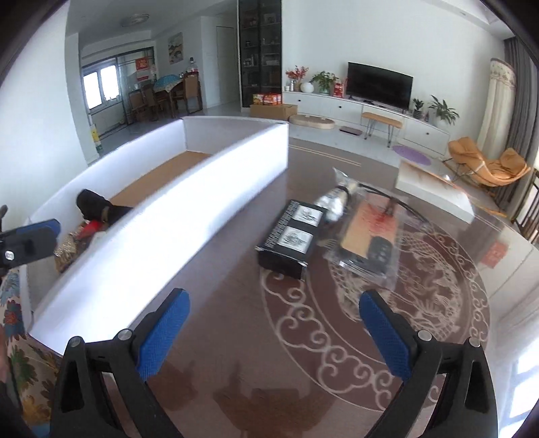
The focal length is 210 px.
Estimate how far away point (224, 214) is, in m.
0.285
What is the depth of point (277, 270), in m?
0.229
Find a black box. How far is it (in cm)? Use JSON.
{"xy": [285, 251], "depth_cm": 20.8}
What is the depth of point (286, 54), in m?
2.196
